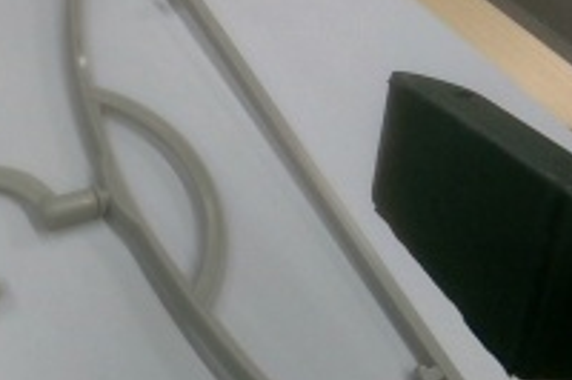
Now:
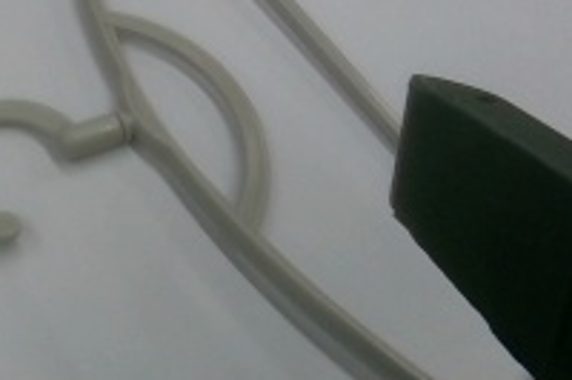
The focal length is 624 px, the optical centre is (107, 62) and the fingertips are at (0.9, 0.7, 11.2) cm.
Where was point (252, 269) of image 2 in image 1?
[202, 346]
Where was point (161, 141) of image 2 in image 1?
[131, 217]
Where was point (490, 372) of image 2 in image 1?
out of view
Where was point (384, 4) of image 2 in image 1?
[346, 98]
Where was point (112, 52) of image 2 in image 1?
[95, 127]
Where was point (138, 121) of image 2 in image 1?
[113, 196]
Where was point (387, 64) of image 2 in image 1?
[342, 157]
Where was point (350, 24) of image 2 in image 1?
[313, 116]
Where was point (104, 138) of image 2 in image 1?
[81, 211]
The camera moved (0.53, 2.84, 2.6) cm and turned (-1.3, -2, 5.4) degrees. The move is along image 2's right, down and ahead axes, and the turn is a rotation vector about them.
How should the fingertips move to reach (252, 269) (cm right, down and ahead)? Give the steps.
Match in image 1: (202, 346)
Lens distortion: small
With the camera's turn undone = (202, 346) rotated by (1.3, 2, -5.4) degrees = (249, 320)
Parallax in y = 320 − 269 = 51 px
Pixels from centre = 320 − 62 = 258 px
Depth = (focal length × move down − pixels from centre × move ahead) / parallax = (624 × 2.84 − 258 × 2.6) / 51 = (1772.16 − 670.8) / 51 = 1101.36 / 51 = 21.6 cm
Right of the camera = (x − centre x) × depth / focal length = (252 − 107) × 21.6 / 624 = 5.0 cm
Down from the camera = (y − centre y) × depth / focal length = (269 − 62) × 21.6 / 624 = 7.2 cm
From the fingertips = (right, down, depth) − fingertips = (5.0, 7.2, 21.6) − (0.9, 0.7, 11.2) = (4.1, 6.5, 10.4) cm
Between the fingers? no
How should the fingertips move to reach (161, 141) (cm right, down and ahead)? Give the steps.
Match in image 1: (131, 217)
Lens distortion: small
With the camera's turn undone = (131, 217) rotated by (1.3, 2, -5.4) degrees = (166, 198)
Parallax in y = 198 − 141 = 57 px
Pixels from centre = 198 − 62 = 136 px
Depth = (focal length × move down − pixels from centre × move ahead) / parallax = (624 × 2.84 − 136 × 2.6) / 57 = (1772.16 − 353.6) / 57 = 1418.56 / 57 = 24.9 cm
Right of the camera = (x − centre x) × depth / focal length = (161 − 107) × 24.9 / 624 = 2.2 cm
Down from the camera = (y − centre y) × depth / focal length = (141 − 62) × 24.9 / 624 = 3.2 cm
From the fingertips = (right, down, depth) − fingertips = (2.2, 3.2, 24.9) − (0.9, 0.7, 11.2) = (1.3, 2.5, 13.7) cm
Between the fingers? no
